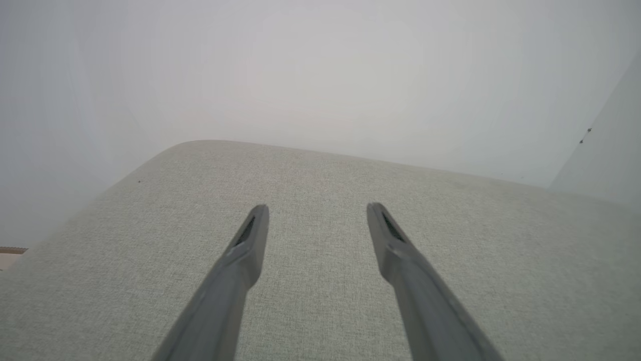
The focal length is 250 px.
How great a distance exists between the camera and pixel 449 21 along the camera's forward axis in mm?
531

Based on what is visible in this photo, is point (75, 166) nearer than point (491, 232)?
No

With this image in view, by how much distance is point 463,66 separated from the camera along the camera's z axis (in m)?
0.579

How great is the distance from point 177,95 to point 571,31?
0.961m

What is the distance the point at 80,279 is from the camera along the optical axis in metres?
0.213

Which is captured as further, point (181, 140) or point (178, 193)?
point (181, 140)

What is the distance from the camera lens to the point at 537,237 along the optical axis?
327mm

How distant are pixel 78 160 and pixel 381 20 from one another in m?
0.869

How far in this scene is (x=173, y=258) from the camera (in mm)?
241

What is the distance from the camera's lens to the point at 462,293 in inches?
9.54

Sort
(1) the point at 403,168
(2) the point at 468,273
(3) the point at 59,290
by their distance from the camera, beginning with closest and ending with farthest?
1. (3) the point at 59,290
2. (2) the point at 468,273
3. (1) the point at 403,168

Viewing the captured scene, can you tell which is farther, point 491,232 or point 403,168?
point 403,168

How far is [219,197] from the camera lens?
13.02 inches

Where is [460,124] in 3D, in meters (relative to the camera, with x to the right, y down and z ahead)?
(0.377, -0.126, 0.655)

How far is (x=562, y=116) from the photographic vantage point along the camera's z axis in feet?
2.096

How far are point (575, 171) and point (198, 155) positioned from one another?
1.064 metres

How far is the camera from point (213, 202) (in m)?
0.320

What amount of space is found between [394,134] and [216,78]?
479 mm

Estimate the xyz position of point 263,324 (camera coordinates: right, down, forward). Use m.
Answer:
(-0.047, 0.126, 0.201)

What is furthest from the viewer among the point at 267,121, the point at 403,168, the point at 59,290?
the point at 267,121

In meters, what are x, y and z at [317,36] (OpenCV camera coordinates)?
(-0.006, -0.303, 0.552)

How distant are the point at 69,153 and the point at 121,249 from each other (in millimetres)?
623

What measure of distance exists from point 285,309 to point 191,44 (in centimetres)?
61.1
